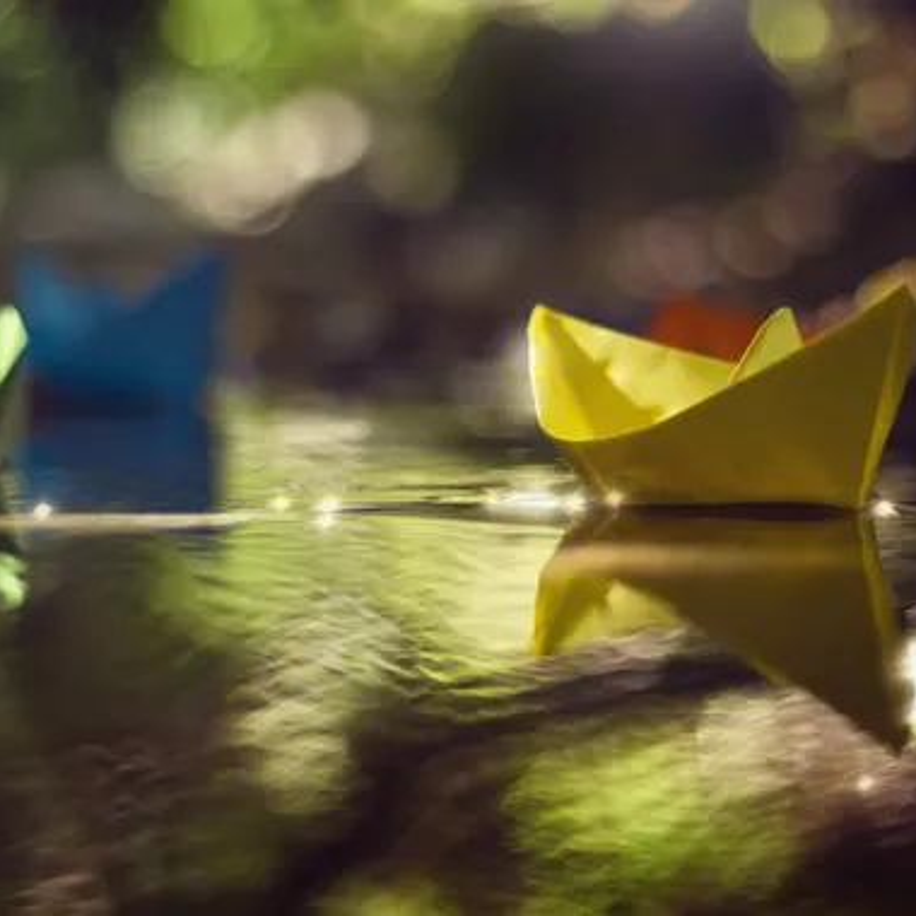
Please compare the blue paper boat @ [121, 333] and the yellow paper boat @ [724, 408] and say which is nearer to the camera.
yellow paper boat
Q: distance between the yellow paper boat @ [724, 408] and the blue paper boat @ [121, 333]? (in inches) Leave out the unit.
22.5
